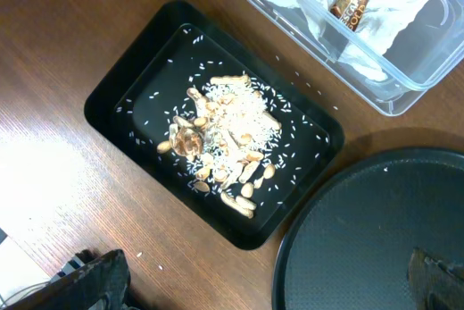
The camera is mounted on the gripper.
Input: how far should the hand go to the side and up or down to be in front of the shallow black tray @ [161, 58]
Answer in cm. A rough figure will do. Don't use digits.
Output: Left: fourteen centimetres; up: three centimetres
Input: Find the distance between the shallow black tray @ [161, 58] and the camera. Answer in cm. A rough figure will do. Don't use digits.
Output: Thirty-eight centimetres
